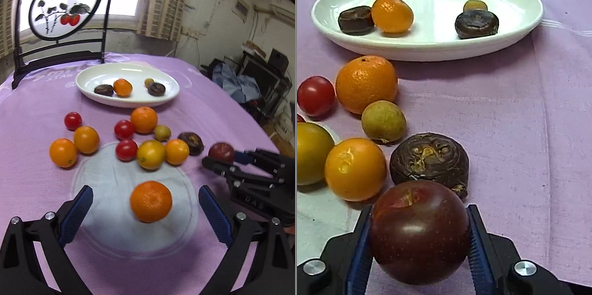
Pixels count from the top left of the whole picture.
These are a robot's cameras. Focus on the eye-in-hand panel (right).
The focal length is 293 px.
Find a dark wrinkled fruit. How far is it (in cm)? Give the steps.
Position in the image: (430, 159)
Edges: (392, 152), (468, 171)
Size in pixels = sqrt((468 - 392)^2 + (171 - 152)^2) = 78 px
Actual size ≈ 4.3 cm
Distance from the camera = focal length * actual size / size in pixels = 293 * 4.3 / 78 = 16.2 cm
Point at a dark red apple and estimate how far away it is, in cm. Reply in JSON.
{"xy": [420, 236], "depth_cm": 9.1}
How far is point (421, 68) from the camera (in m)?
0.251
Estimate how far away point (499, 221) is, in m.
0.151
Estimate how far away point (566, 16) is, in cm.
30.6
